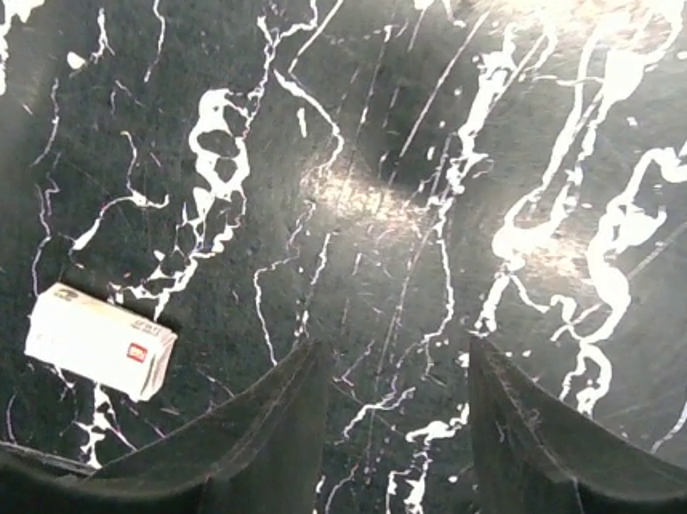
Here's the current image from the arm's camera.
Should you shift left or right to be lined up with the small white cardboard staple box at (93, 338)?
Looks like left.
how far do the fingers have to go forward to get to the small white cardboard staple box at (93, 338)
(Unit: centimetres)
7.0 cm along the approach axis.
